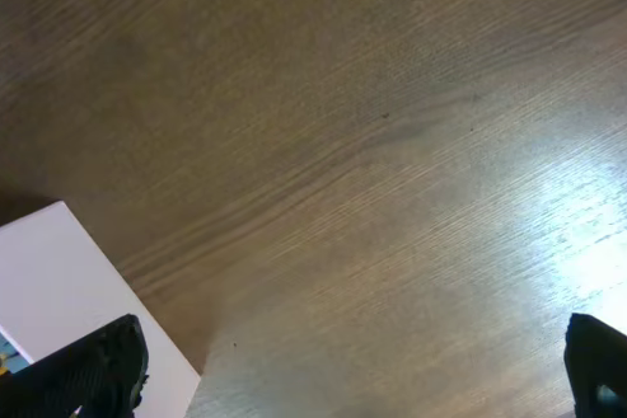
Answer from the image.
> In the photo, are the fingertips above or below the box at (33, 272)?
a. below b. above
a
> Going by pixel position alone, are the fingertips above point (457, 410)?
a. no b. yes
b
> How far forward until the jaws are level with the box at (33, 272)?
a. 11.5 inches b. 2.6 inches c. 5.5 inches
c
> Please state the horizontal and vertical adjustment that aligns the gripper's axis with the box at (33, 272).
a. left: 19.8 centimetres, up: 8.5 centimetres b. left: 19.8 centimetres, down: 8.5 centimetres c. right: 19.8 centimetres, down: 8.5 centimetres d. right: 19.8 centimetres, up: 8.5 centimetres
b
